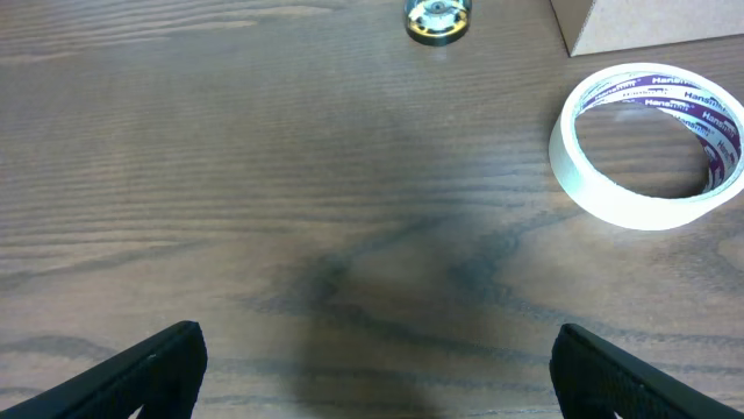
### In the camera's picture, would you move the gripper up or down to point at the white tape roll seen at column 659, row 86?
Camera frame says up.

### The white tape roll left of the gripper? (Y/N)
N

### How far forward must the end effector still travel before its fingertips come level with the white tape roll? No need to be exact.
Roughly 15 centimeters.

